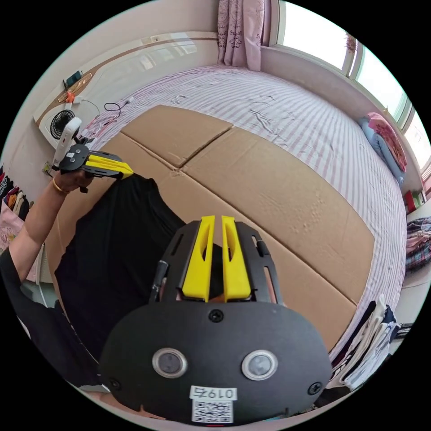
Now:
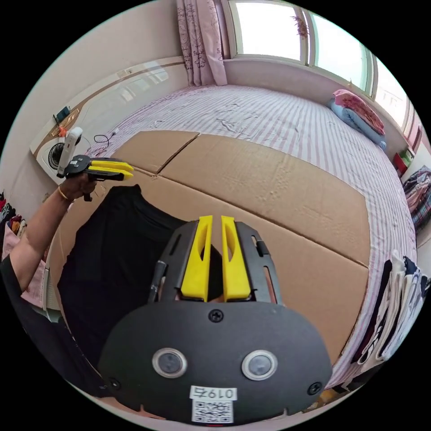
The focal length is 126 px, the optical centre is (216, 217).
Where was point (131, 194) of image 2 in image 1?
[146, 190]
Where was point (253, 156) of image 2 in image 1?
[292, 174]
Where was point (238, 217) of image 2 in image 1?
[269, 247]
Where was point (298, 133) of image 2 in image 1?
[333, 152]
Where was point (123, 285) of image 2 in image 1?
[137, 298]
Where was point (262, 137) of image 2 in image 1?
[299, 147]
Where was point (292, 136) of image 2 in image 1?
[328, 154]
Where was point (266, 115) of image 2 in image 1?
[302, 120]
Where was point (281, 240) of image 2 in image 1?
[301, 277]
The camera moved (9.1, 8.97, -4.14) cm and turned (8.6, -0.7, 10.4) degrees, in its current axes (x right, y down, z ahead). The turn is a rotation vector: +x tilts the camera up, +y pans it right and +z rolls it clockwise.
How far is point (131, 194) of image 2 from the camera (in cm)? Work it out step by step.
In image 1: (146, 190)
Lens distortion: too large to triangulate
Depth by eye ~ 38.3 cm
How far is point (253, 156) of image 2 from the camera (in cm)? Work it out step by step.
In image 1: (292, 174)
Lens distortion: too large to triangulate
Depth by eye ~ 40.5 cm
